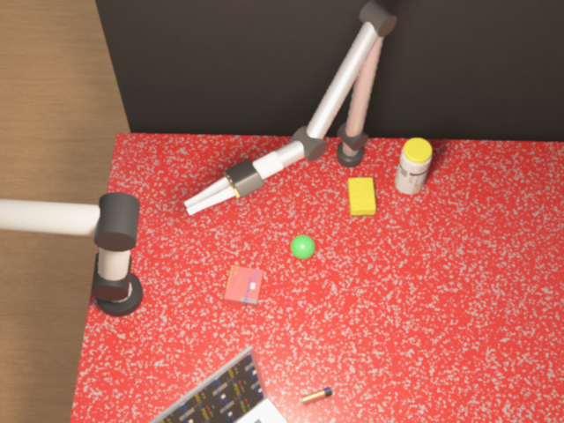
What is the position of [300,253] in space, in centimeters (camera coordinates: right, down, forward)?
(4.3, 9.6, 177.2)

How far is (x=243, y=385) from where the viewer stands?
152.9cm

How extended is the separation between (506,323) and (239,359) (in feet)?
2.107

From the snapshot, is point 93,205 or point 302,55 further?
point 302,55

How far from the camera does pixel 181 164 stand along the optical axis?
1947 mm

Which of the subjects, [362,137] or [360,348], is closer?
[360,348]

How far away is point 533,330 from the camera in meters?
1.725

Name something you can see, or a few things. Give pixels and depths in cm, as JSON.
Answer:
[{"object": "sponge", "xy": [361, 196], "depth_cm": 186.2}, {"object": "battery", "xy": [316, 395], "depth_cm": 162.8}]

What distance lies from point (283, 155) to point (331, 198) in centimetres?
33.3

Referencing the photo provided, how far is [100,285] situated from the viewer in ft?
5.294

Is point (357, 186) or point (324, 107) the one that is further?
point (357, 186)

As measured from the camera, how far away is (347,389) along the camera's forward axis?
1654 millimetres

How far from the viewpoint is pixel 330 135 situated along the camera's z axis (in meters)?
2.218

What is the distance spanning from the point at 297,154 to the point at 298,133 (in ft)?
0.146

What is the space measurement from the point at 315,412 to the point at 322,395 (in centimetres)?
3.9

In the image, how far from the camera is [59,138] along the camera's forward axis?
293.0 cm

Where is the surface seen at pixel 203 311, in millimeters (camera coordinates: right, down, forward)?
(-177, 225, 1743)

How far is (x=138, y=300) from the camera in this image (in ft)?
5.658
